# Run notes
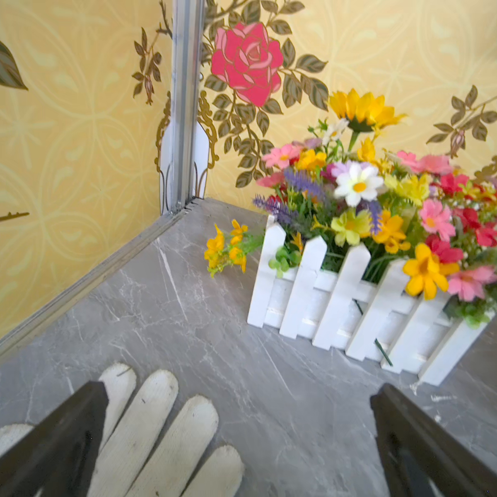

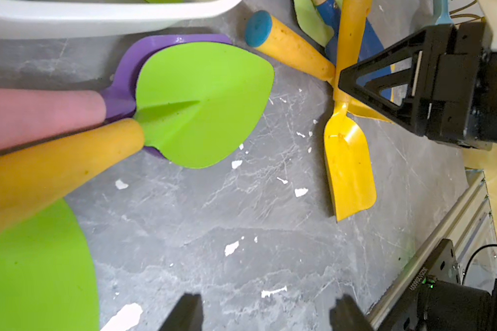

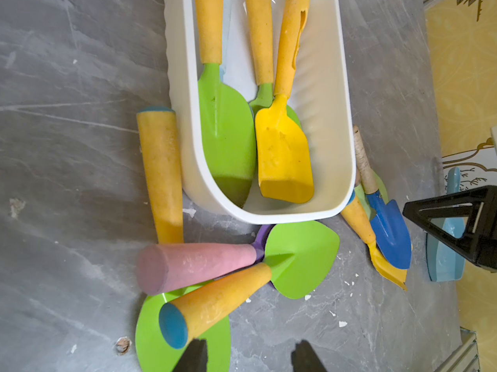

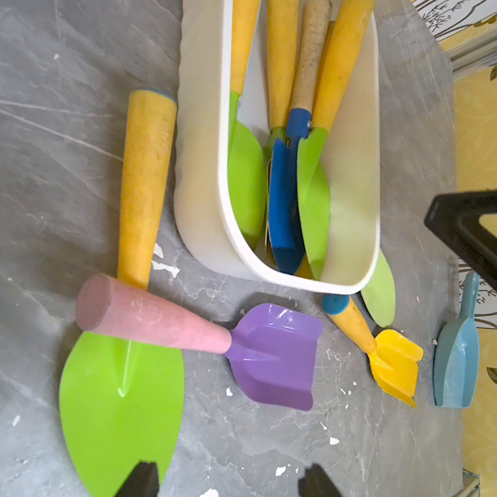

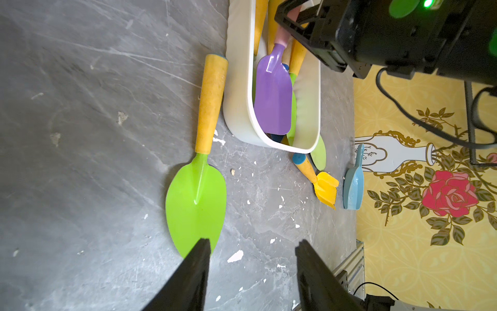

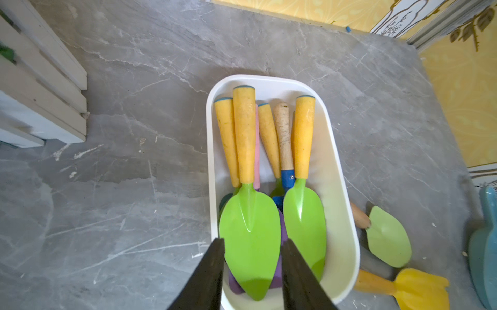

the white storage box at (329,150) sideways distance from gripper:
11 cm right
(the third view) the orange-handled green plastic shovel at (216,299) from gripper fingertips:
7 cm
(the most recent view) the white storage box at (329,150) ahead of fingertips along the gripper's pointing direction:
15 cm
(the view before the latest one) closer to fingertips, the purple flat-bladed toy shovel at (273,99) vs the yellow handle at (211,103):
the yellow handle
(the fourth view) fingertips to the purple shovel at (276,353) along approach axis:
16 cm
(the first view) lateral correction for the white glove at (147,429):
left
